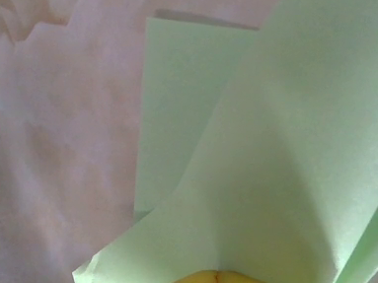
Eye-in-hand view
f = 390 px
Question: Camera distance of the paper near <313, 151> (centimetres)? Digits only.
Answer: 7

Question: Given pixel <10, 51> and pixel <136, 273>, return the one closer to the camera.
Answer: pixel <136, 273>

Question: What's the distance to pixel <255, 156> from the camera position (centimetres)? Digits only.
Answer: 8

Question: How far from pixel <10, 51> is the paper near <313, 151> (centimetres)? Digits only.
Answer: 12

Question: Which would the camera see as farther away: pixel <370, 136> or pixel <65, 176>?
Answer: pixel <65, 176>

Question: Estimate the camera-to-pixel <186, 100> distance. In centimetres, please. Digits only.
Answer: 9

